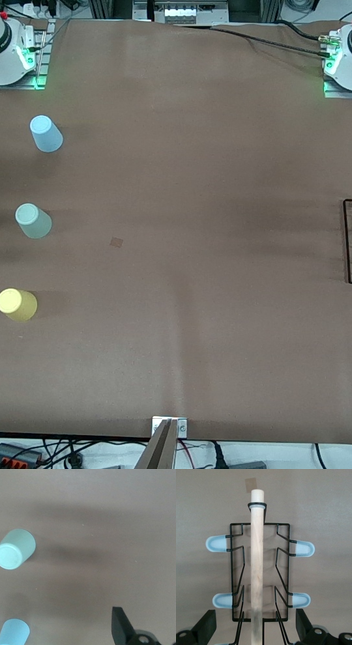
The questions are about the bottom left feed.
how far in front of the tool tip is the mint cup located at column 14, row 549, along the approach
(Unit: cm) Measured along the approach axis, the fingertips are short of the mint cup located at column 14, row 549 by 21.2 centimeters.
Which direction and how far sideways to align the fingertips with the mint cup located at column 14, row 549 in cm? The side offset from the fingertips to the mint cup located at column 14, row 549 works out to 9.4 centimeters to the left.
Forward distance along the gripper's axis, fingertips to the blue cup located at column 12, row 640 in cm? Only counting the approach direction, the blue cup located at column 12, row 640 is forward of the fingertip plane by 28.3 centimeters.
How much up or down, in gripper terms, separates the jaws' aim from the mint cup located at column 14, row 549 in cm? The vertical component of the mint cup located at column 14, row 549's offset from the gripper axis, in the wrist image, is 1.9 centimeters up.
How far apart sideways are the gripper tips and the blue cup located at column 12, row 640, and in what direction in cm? In the left-right direction, the blue cup located at column 12, row 640 is displaced from the claw by 12.7 centimeters to the left.
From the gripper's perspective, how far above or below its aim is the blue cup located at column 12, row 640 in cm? The up/down offset of the blue cup located at column 12, row 640 from the tool axis, in the gripper frame, is 21.7 centimeters down.
